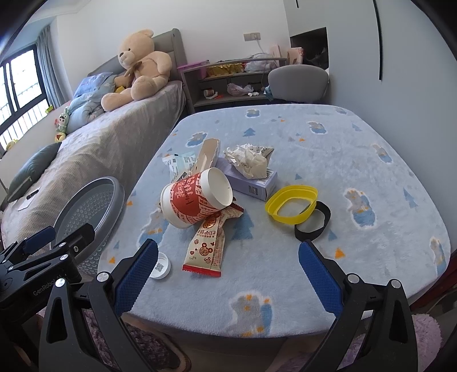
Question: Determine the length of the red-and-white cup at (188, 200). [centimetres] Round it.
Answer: That's around 10 centimetres.

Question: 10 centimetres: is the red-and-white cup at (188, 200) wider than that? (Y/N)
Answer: N

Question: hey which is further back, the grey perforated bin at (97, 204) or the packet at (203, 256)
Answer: The grey perforated bin is the farther one.

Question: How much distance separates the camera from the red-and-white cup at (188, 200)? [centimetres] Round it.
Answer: I'd estimate 21 centimetres.

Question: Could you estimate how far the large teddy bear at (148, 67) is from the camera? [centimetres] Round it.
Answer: The camera is 120 centimetres from the large teddy bear at (148, 67).

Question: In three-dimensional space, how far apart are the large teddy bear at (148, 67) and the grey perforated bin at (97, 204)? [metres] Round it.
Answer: Roughly 1.47 metres.

